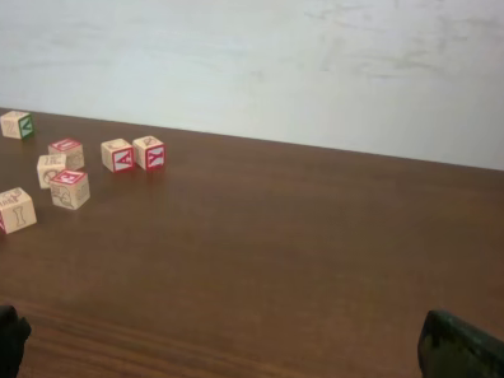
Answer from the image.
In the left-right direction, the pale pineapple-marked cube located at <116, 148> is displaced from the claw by 13.1 centimeters left.
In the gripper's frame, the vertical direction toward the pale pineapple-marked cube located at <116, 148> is down.
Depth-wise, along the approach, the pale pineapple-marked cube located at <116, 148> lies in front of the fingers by 41.0 centimeters.
